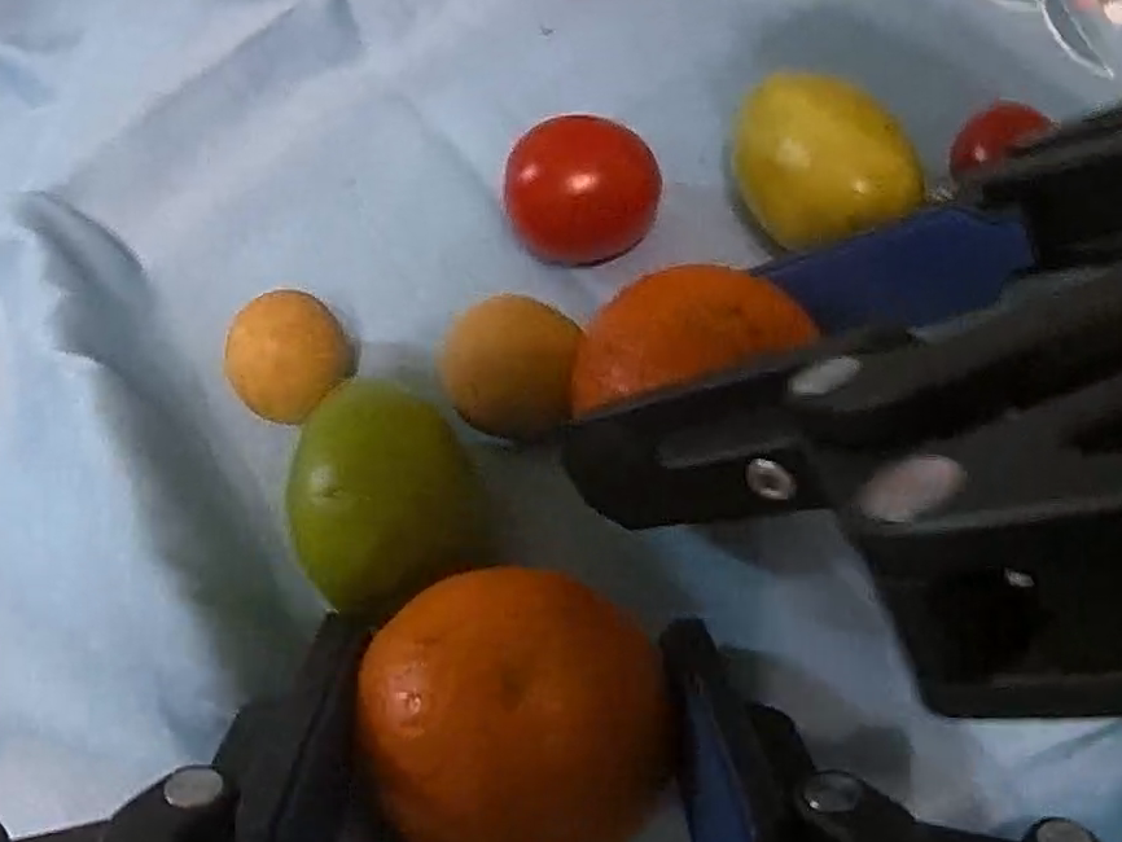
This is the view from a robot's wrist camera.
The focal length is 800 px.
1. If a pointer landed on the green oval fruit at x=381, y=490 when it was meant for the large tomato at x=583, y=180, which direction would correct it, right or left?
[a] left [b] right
[b]
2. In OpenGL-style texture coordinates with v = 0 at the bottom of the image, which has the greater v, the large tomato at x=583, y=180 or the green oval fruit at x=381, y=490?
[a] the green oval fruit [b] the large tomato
[b]
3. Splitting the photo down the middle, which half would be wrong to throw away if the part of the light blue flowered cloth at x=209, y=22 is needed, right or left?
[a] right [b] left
[b]
